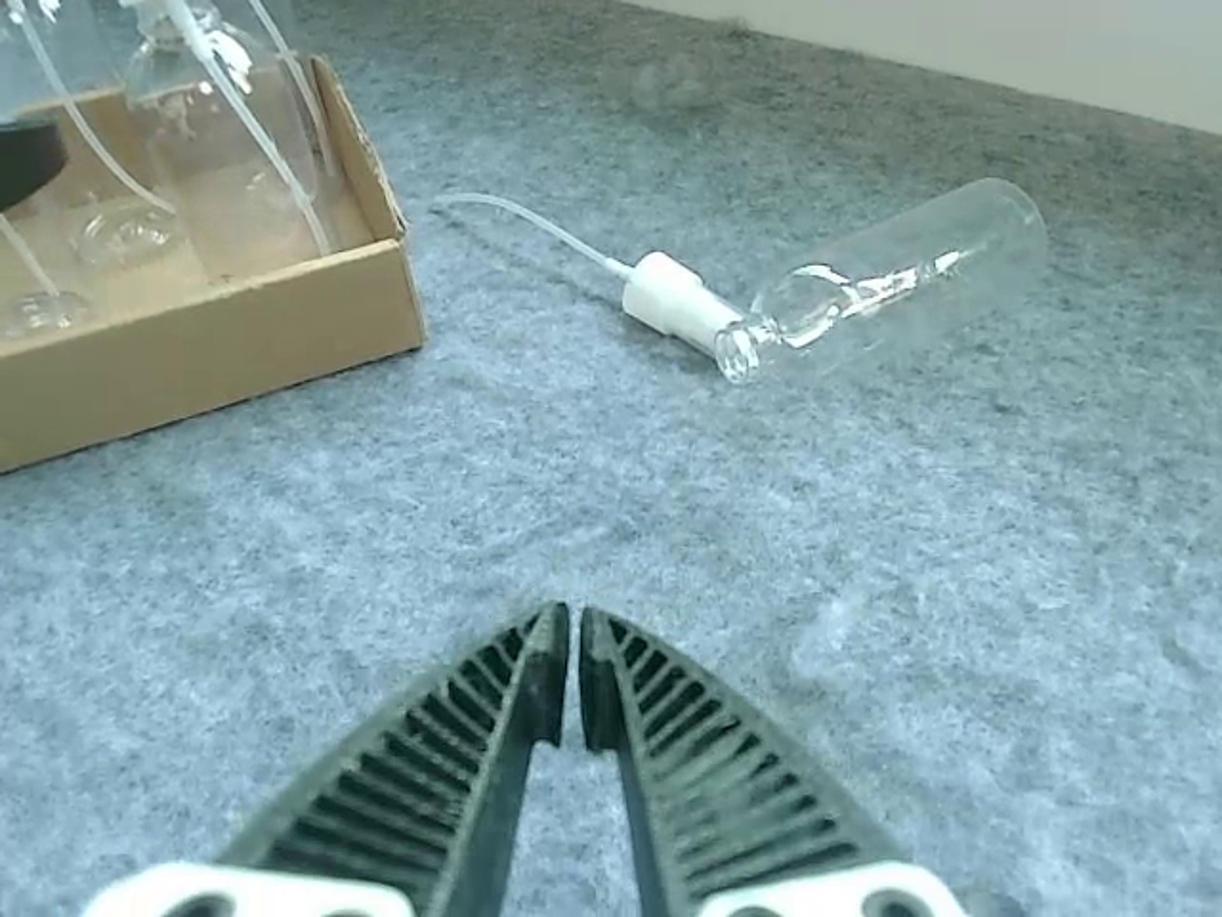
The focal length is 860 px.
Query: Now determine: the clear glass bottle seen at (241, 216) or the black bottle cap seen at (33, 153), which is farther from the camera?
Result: The clear glass bottle
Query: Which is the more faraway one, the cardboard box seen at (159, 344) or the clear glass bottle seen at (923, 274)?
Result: The clear glass bottle
